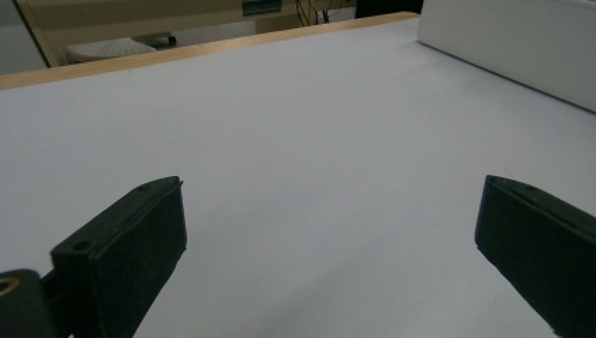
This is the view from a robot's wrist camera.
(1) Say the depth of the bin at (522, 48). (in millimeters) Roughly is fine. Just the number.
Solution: 346
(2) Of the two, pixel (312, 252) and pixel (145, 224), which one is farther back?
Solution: pixel (312, 252)
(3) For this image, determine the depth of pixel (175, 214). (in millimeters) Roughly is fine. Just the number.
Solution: 86
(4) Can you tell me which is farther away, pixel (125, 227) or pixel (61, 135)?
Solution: pixel (61, 135)
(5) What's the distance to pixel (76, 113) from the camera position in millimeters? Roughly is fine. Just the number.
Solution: 275
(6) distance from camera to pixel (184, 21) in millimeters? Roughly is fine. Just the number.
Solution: 1328
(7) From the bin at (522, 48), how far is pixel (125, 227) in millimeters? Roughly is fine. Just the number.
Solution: 433
